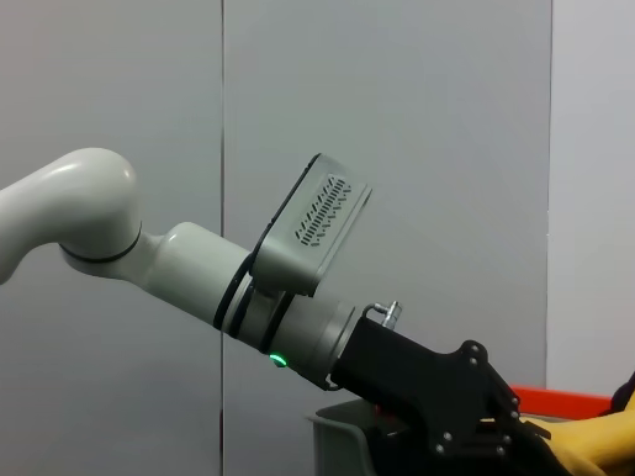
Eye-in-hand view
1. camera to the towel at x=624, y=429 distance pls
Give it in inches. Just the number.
20.1
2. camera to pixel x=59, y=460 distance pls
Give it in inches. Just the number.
30.9
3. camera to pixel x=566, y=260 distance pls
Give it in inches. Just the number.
35.2
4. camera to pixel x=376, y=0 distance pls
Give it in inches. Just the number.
34.6
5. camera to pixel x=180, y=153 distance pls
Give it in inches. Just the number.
32.4
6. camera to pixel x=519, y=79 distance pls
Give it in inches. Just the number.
36.1
